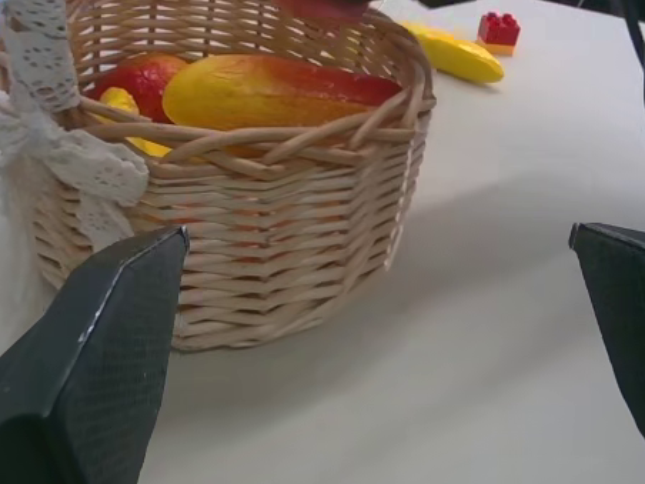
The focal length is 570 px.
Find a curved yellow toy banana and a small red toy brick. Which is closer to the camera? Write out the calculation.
Curved yellow toy banana: pixel (454, 56), depth ~ 49.9 cm
Small red toy brick: pixel (498, 29), depth ~ 55.4 cm
Compare the depths: 49.9 < 55.4
Closer: curved yellow toy banana
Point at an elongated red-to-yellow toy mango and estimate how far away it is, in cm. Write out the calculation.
Pixel: (226, 92)
Edges: (164, 96), (397, 84)
Size in the image = sqrt((397 - 164)**2 + (96 - 84)**2) = 233 px
Physical size ~ 11.1 cm
Distance from the camera = focal length * physical size / size in the image = 570 * 11.1 / 233 = 27.2 cm
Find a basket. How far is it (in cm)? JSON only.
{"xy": [293, 213], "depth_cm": 19.9}
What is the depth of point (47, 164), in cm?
18.3
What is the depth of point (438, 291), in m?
0.280
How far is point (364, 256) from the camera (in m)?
0.237
